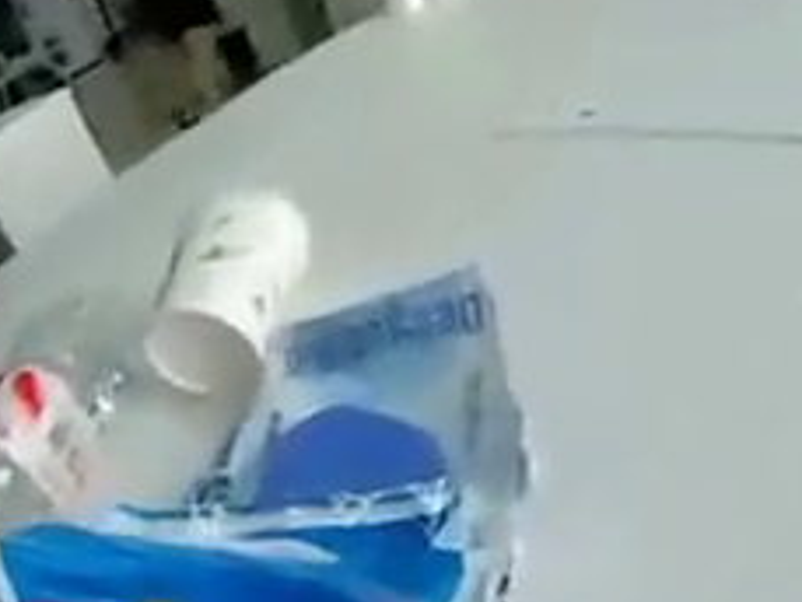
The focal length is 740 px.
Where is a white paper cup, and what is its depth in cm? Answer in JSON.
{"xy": [243, 253], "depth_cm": 32.4}
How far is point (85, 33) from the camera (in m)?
4.82
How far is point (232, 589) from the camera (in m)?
0.18
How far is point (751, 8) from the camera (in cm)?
53.1
